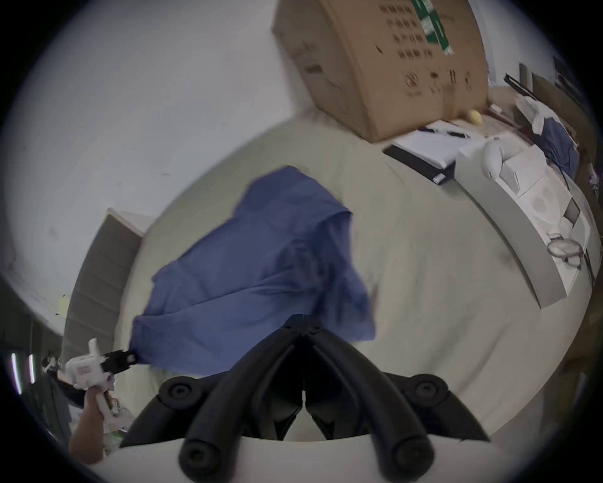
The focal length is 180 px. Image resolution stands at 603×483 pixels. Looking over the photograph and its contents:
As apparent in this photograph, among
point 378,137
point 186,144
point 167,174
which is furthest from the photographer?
point 167,174

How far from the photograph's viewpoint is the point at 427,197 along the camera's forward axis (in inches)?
9.55

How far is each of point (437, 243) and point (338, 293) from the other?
0.524 ft

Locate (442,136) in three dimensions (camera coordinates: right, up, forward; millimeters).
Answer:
(315, 237, 270)

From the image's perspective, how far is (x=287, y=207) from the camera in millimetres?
359

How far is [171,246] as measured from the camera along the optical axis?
587mm

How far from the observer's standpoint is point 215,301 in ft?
1.051

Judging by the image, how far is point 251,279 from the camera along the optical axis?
0.311 metres

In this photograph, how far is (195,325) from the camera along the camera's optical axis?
1.034 ft

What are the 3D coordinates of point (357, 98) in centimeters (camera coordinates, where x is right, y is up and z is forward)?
(12.7, 32.2, 30.4)

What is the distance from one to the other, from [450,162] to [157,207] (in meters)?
1.470

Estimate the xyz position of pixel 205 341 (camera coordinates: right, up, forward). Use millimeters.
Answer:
(-188, -196, 285)

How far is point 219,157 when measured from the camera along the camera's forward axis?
867 millimetres

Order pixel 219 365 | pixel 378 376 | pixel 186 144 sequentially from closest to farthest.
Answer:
pixel 378 376 < pixel 219 365 < pixel 186 144

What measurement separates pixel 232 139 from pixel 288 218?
2.512ft

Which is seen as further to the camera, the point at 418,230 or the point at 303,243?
the point at 303,243

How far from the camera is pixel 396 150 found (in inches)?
12.68

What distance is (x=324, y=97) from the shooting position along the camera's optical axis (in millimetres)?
518

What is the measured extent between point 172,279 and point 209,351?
293 mm

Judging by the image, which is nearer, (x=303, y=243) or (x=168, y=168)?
(x=303, y=243)

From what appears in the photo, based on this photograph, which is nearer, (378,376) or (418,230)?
(378,376)

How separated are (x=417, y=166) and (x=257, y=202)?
35.7cm

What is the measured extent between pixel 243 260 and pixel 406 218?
1.001 feet
